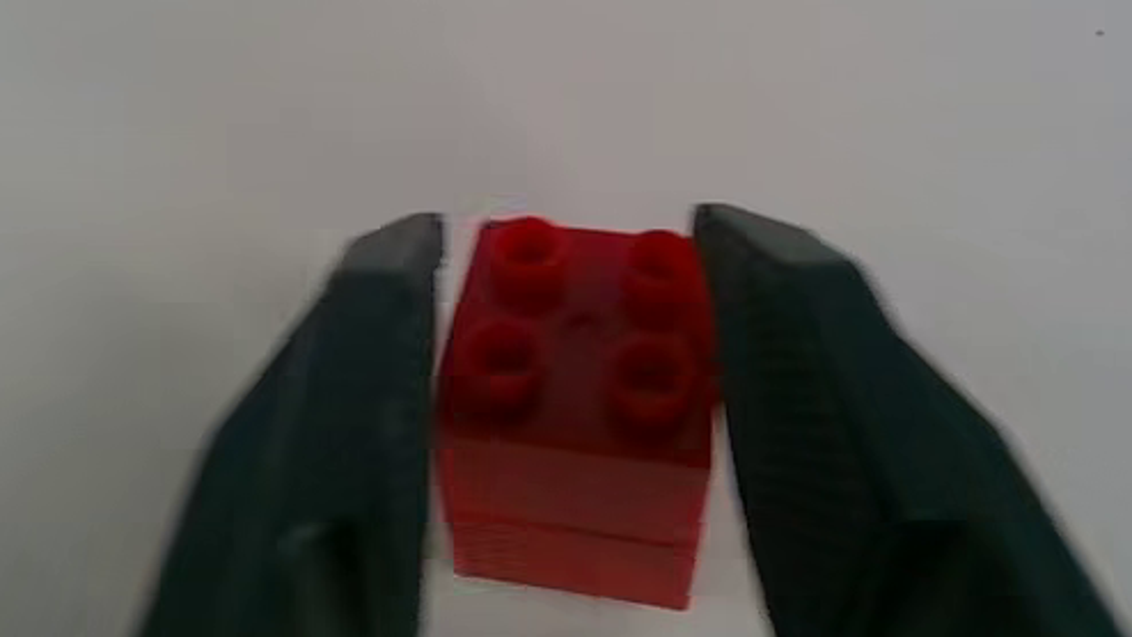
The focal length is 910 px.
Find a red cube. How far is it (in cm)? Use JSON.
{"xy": [576, 399], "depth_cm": 9.3}
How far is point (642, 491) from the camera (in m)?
0.093
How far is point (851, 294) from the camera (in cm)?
7.4
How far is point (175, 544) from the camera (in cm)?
5.9
